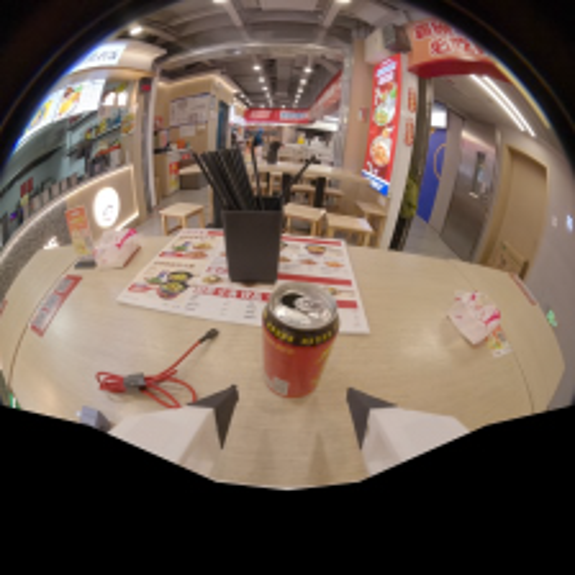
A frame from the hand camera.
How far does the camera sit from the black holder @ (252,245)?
Roughly 32.7 centimeters.
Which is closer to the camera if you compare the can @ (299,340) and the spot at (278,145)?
The can @ (299,340).
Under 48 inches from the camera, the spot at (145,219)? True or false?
False
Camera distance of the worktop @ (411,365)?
The depth is 25.9 centimeters.
